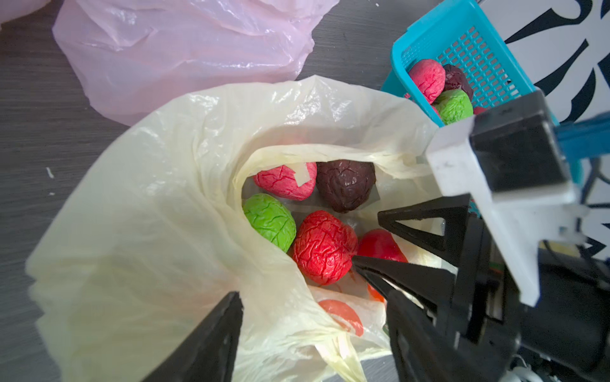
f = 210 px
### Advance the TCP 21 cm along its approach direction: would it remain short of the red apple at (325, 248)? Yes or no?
no

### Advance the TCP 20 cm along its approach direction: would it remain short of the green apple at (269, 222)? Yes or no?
no

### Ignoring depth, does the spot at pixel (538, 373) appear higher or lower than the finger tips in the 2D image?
lower

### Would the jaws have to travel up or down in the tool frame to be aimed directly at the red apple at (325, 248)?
down

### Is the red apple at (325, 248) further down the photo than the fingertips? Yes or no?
no

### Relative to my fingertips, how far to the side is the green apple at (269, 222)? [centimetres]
left: 3.3 cm

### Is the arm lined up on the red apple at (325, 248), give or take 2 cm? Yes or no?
no

